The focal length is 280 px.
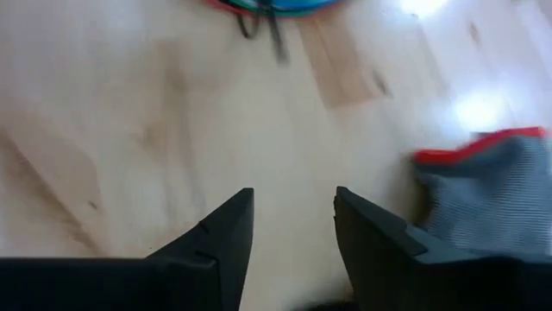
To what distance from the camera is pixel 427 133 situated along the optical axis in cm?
18.3

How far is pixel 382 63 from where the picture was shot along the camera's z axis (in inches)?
7.45

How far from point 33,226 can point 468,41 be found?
298 mm

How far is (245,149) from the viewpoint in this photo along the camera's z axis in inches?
6.36

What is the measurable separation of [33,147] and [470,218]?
0.224 metres

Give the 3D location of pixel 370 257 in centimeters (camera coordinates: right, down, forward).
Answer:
(2.6, 2.7, 7.5)

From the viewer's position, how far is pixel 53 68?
0.156 m

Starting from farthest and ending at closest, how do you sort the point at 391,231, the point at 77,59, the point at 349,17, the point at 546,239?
the point at 349,17, the point at 77,59, the point at 546,239, the point at 391,231

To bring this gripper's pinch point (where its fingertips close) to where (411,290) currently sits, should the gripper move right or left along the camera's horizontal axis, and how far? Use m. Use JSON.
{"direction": "right", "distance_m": 0.018}

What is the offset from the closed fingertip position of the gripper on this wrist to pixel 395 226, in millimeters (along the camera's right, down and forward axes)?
(21, 0, -37)

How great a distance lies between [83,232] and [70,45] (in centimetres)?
10.8

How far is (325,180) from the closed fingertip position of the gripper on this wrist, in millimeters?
59

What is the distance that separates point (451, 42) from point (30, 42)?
0.896 feet

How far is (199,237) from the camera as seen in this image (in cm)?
6.7

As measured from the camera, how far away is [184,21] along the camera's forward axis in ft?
0.575

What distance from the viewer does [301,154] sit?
166 mm

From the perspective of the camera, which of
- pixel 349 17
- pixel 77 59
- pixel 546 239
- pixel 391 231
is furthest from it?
pixel 349 17

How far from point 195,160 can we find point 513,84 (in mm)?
232

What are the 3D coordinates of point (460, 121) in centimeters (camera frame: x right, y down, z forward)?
(12.6, -2.4, 18.9)

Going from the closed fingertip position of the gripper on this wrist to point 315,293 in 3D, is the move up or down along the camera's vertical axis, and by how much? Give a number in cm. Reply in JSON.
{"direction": "down", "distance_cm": 5.6}

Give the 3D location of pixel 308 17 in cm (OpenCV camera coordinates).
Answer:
(2.3, -9.4, 19.0)

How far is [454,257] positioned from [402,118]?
0.464 feet

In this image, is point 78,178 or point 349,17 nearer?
point 78,178

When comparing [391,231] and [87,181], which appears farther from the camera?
[87,181]

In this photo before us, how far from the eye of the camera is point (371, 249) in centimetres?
7.4

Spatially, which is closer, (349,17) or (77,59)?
(77,59)

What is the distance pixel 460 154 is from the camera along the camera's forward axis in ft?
0.494
